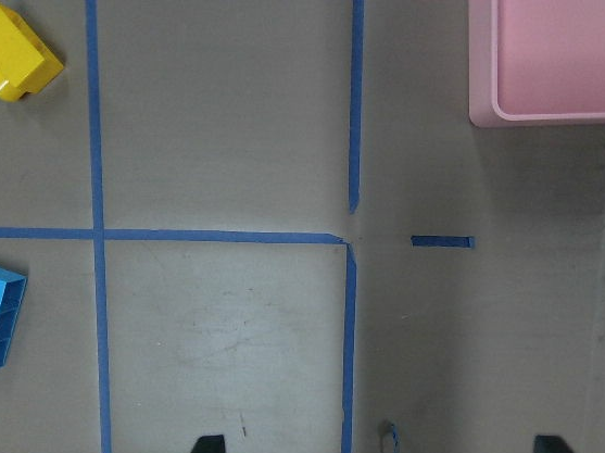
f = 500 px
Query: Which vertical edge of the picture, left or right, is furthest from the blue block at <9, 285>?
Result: right
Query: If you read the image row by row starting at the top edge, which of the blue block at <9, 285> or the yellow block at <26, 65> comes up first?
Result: the yellow block
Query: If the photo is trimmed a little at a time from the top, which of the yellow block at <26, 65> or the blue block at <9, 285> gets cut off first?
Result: the yellow block
